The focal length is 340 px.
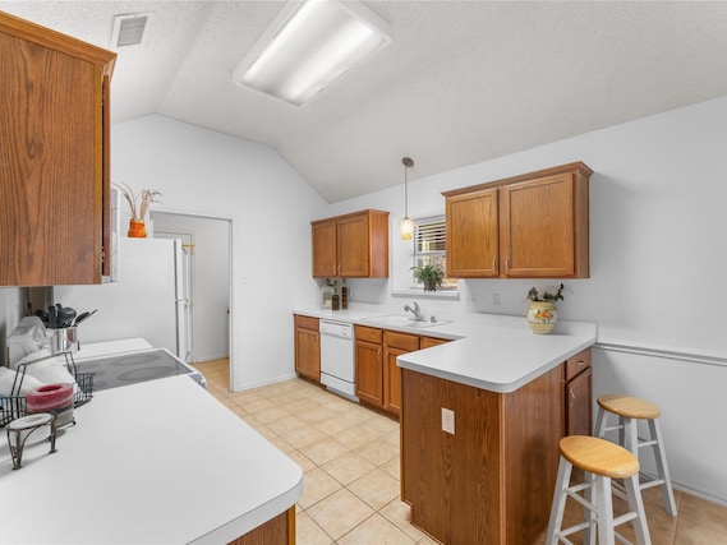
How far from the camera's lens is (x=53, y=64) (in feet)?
3.13

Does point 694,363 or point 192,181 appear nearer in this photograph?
point 694,363

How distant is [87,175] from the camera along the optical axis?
992mm

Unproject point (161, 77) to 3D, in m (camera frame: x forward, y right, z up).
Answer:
(2.67, -1.52, 1.49)

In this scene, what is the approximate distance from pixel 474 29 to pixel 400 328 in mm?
2300

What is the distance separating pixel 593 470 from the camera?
1.38m

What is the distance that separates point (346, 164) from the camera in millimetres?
4092

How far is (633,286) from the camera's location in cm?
234

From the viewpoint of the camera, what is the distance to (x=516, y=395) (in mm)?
1585

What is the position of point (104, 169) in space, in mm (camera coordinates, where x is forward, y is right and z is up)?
(1068, -779, 313)

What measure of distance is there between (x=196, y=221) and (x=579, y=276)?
5444mm

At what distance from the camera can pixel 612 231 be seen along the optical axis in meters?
2.43

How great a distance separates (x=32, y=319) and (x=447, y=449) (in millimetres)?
2155

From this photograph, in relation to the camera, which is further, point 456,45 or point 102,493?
point 456,45

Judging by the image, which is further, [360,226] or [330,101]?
[360,226]

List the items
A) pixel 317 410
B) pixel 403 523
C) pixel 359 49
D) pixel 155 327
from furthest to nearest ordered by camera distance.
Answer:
pixel 317 410
pixel 155 327
pixel 359 49
pixel 403 523

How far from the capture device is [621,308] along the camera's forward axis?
239 cm

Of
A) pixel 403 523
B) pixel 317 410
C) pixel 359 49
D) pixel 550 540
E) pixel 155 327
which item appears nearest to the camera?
pixel 550 540

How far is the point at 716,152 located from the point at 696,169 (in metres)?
0.12

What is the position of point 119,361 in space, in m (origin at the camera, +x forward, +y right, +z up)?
(2.12, -1.46, -0.54)

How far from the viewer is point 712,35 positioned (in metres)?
1.75

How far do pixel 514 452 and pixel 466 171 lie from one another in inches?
102

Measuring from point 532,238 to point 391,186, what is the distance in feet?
6.60
